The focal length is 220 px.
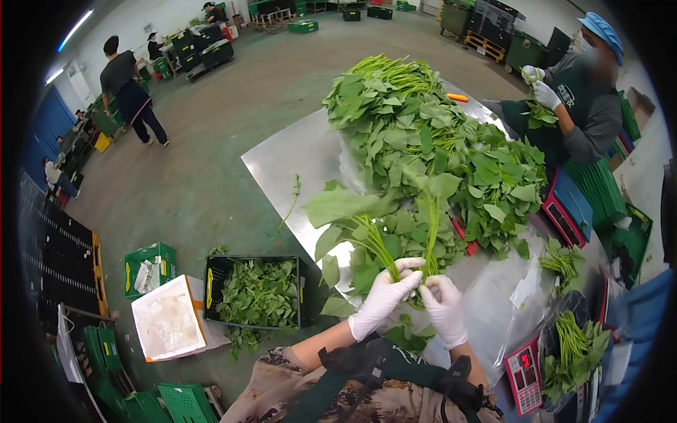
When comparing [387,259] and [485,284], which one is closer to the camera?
[387,259]

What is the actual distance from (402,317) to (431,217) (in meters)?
0.29

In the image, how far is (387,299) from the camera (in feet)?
1.00

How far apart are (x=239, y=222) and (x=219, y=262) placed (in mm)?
399

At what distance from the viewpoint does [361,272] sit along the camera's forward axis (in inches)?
19.16

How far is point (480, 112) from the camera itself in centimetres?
81.2

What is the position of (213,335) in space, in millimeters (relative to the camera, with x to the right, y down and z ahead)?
(-729, 660, 855)

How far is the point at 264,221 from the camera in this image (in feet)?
4.81

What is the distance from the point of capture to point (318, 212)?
325 millimetres

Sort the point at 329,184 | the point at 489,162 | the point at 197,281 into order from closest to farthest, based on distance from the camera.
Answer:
1. the point at 489,162
2. the point at 329,184
3. the point at 197,281

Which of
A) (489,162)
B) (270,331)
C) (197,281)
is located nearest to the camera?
(489,162)

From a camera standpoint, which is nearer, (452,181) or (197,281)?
(452,181)

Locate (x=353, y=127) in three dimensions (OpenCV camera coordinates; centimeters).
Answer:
(1.2, -22.0, 52.5)

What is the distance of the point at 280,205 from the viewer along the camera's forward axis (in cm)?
61.5

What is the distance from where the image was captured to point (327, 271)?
51.4 centimetres

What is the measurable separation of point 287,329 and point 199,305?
1.704 feet

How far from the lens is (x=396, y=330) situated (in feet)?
1.50

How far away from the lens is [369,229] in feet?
1.10

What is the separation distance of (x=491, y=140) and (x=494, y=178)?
1.120 ft

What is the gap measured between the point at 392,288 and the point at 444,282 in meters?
0.09

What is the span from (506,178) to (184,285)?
4.667 feet

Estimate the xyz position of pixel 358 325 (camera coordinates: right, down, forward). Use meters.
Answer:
(0.014, 0.173, 0.302)

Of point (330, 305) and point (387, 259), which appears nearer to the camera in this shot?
point (387, 259)
